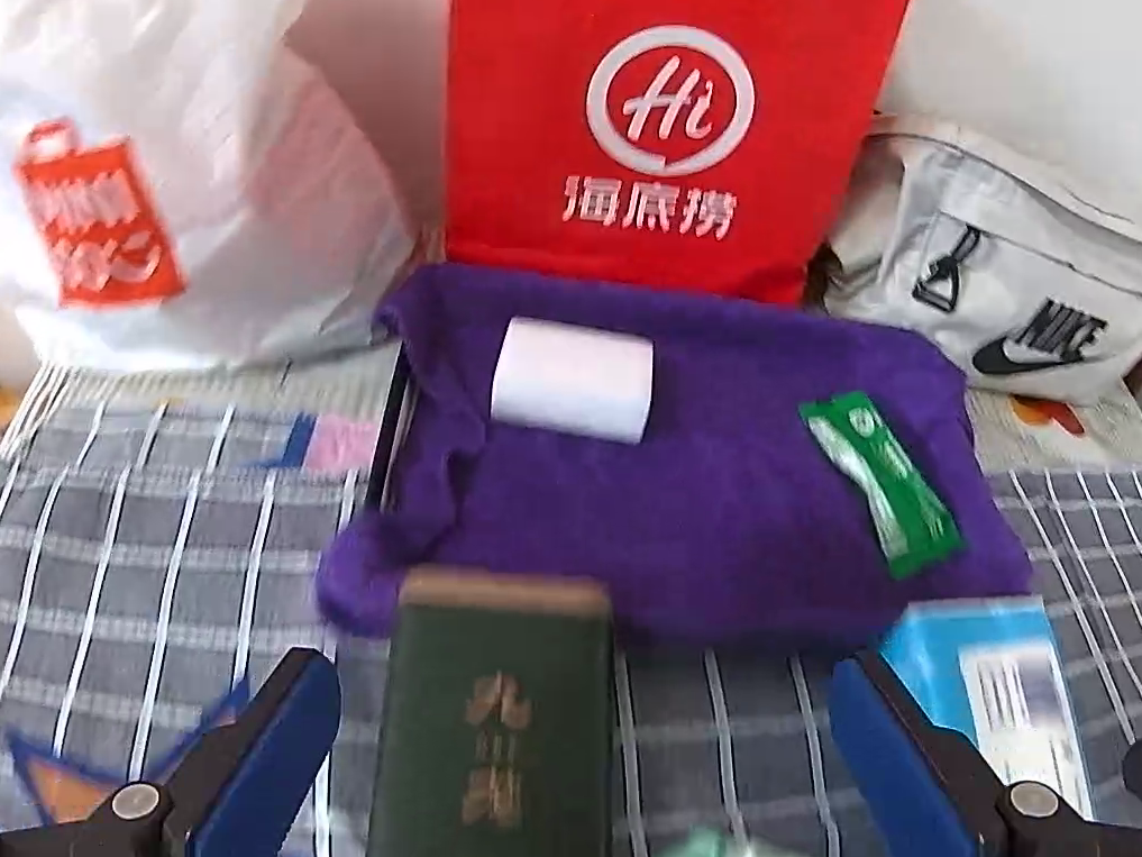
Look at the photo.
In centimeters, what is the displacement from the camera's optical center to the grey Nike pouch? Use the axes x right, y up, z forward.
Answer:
[28.9, 12.6, 39.2]
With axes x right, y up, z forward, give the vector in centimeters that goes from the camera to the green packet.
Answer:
[17.3, -0.4, 38.2]
